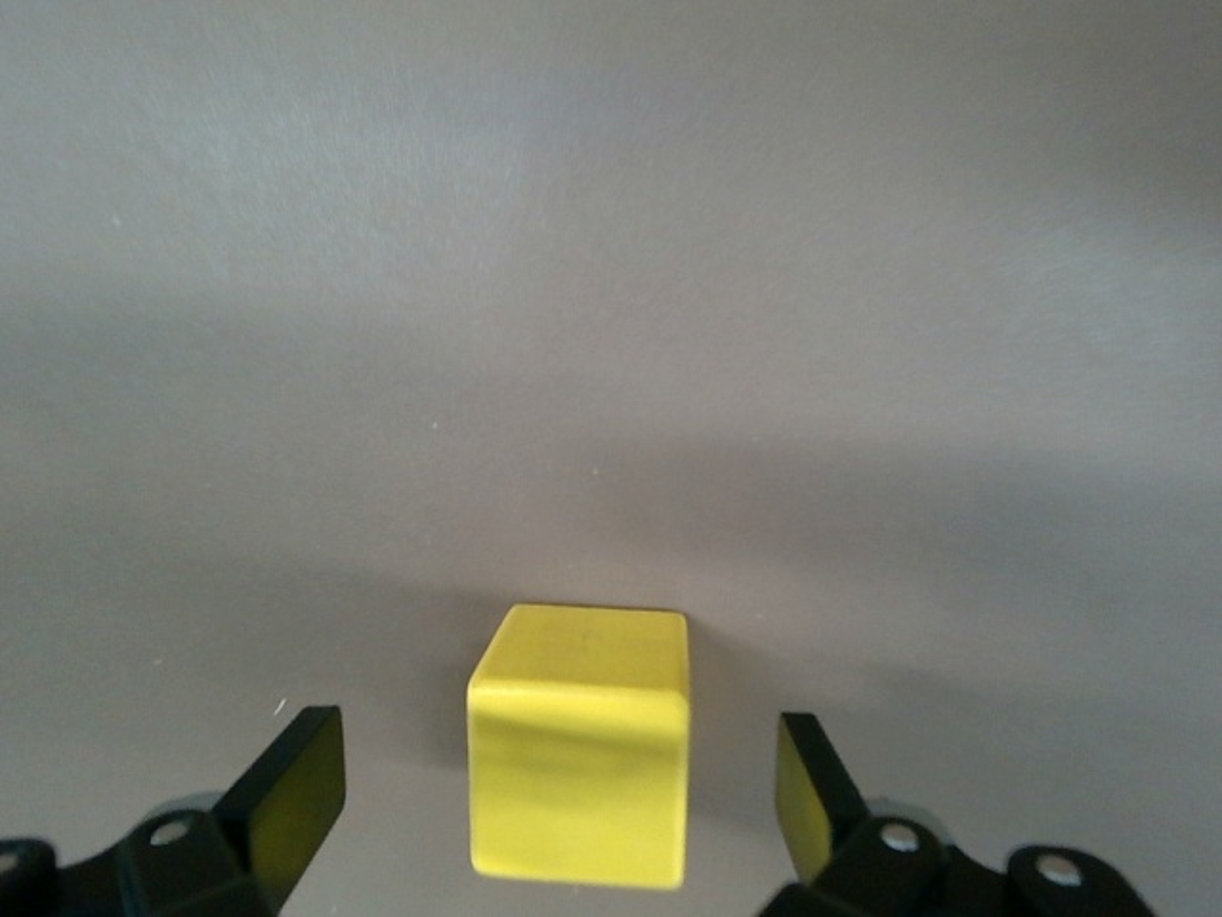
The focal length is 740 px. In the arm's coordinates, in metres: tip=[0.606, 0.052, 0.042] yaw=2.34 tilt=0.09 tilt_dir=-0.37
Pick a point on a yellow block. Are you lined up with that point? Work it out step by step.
Yellow block: pixel (579, 698)
Going straight down, the gripper lands at: (568, 725)
Gap right in the image ≈ 0.003 m
Gap up in the image ≈ 0.006 m
Image right, in the arm's axes = (cos(yaw), sin(yaw)) = (cos(2.34), sin(2.34)) = (-0.696, 0.718)
Image up, in the arm's axes = (-sin(yaw), cos(yaw)) = (-0.718, -0.696)
Move = gap right × image right + gap up × image up = 0.003 × (-0.696, 0.718) + 0.006 × (-0.718, -0.696) = (-0.006, -0.002) m
Target = tip + move = (0.606, 0.052) + (-0.006, -0.002) = (0.600, 0.050) m
Distance to move = √((-0.006)² + (-0.002)²) = 0.006 m
Lined up (within 0.02 m)? 0.006 < 0.02, so yes
